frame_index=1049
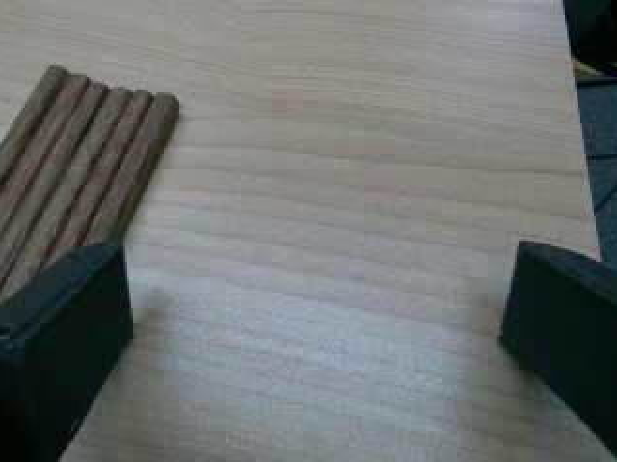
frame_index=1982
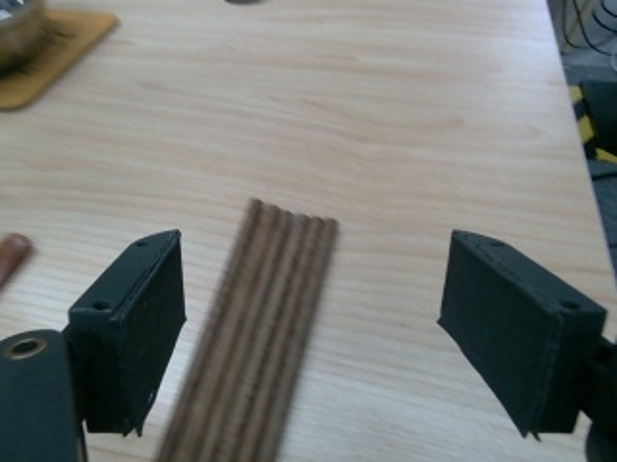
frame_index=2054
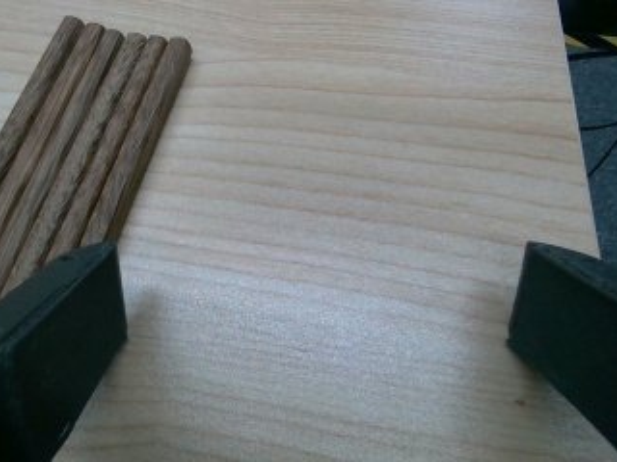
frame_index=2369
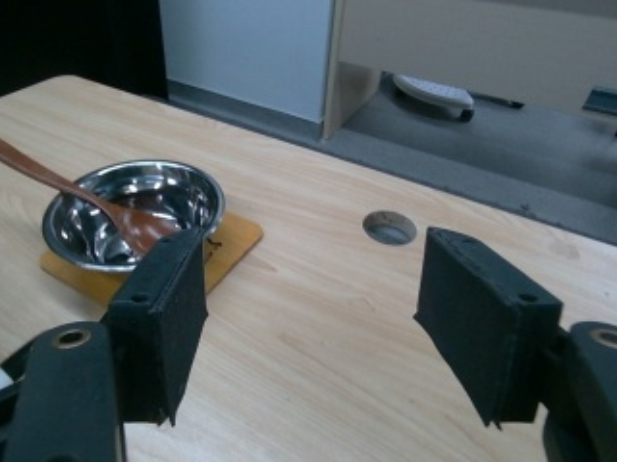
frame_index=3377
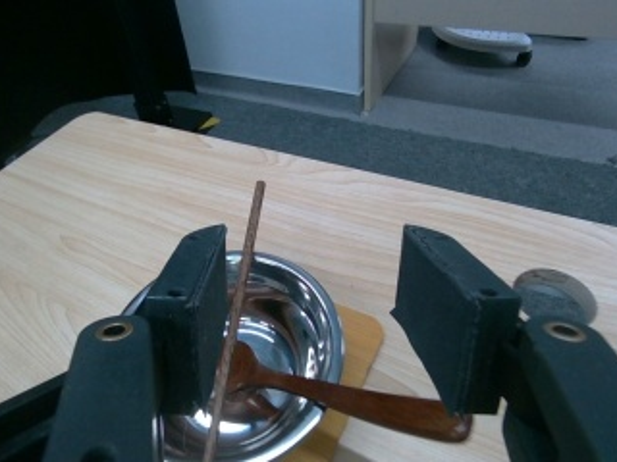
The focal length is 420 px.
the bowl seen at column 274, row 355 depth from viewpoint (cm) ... 26.3
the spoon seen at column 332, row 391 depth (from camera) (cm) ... 19.7
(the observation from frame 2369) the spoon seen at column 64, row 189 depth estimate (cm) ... 31.5
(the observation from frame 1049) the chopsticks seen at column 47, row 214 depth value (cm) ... 10.1
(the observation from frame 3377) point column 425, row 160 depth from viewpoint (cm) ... 133.5
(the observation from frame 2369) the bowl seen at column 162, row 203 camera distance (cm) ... 36.0
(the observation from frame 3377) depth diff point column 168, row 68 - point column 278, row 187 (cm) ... 105.5
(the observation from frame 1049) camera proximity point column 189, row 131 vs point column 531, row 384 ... point column 531, row 384
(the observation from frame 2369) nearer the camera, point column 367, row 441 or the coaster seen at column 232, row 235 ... point column 367, row 441
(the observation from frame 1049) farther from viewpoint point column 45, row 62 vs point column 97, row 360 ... point column 45, row 62
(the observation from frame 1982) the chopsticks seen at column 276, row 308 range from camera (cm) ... 17.2
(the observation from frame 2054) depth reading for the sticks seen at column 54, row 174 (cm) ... 10.7
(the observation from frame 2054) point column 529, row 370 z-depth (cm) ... 9.8
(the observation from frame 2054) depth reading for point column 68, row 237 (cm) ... 9.8
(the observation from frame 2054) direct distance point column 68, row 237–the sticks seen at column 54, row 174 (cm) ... 2.1
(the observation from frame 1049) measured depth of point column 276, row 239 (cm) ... 10.9
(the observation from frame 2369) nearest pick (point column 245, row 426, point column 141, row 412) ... point column 141, row 412
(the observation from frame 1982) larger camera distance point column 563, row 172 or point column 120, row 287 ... point column 563, row 172
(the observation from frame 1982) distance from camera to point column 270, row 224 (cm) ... 20.0
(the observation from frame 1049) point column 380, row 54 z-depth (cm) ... 14.4
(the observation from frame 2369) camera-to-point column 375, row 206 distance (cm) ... 41.8
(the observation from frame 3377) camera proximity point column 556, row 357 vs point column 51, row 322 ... point column 556, row 357
